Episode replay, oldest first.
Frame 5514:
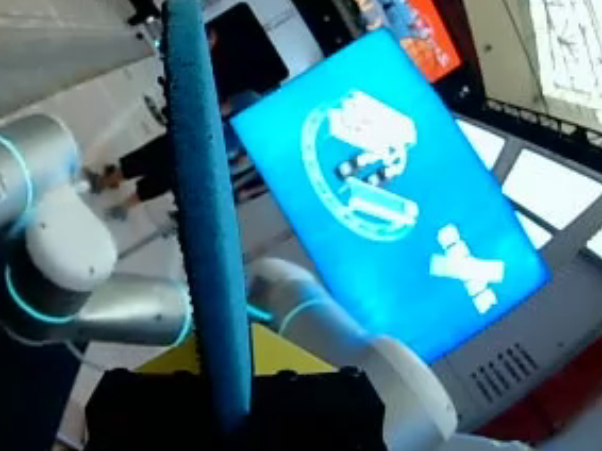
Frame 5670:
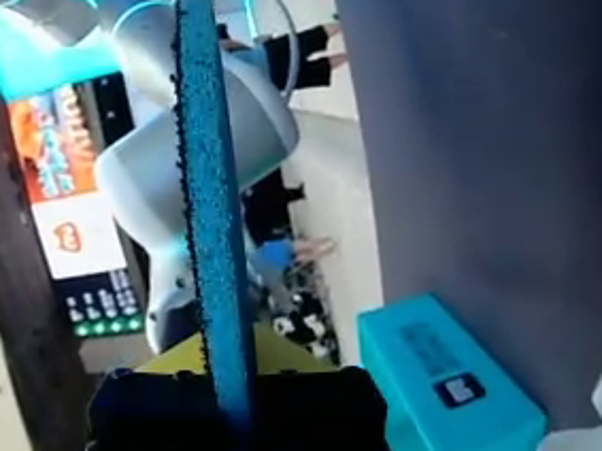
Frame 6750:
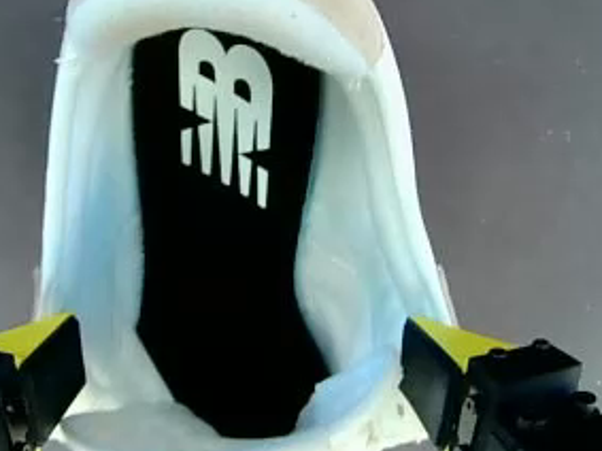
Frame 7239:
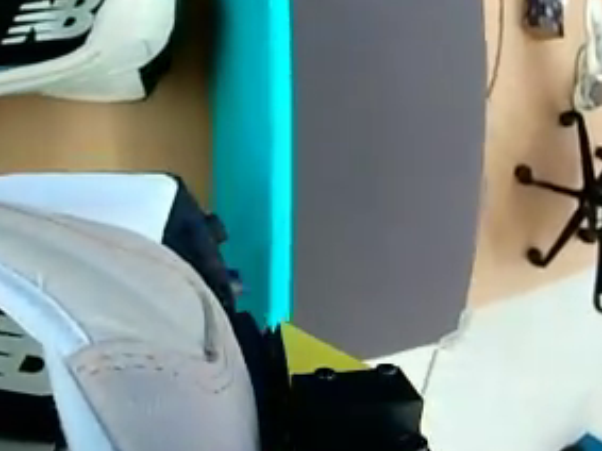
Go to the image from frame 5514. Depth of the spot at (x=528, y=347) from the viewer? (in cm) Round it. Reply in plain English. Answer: Depth: 245 cm.
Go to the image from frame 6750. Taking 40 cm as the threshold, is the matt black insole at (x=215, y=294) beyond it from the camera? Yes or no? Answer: no
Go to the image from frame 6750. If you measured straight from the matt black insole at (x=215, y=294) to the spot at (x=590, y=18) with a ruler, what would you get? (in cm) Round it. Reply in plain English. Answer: My estimate is 21 cm.
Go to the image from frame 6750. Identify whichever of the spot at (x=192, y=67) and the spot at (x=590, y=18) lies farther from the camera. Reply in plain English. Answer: The spot at (x=590, y=18) is deeper.
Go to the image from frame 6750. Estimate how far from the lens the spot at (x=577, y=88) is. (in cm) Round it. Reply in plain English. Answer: Somewhere near 18 cm.
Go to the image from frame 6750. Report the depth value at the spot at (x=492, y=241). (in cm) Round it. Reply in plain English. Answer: It's 22 cm away.
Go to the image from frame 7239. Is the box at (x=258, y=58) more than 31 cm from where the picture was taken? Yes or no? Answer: no
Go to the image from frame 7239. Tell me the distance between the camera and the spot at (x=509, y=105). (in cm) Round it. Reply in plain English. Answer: Looks like 131 cm.
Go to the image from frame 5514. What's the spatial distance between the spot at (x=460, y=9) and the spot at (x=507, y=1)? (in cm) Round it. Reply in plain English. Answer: My estimate is 92 cm.
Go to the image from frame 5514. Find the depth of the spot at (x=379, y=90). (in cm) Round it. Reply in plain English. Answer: Roughly 144 cm from the viewpoint.
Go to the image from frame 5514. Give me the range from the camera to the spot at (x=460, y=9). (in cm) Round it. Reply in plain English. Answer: The spot at (x=460, y=9) sits about 669 cm away.
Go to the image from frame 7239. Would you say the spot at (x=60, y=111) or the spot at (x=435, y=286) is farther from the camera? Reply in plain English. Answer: The spot at (x=435, y=286) is further.
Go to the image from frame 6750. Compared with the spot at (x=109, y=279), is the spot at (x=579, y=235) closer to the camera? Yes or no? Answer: no
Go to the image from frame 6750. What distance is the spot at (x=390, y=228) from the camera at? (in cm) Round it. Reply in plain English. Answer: Roughly 12 cm from the viewpoint.
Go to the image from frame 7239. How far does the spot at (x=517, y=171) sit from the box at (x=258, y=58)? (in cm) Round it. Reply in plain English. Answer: My estimate is 142 cm.
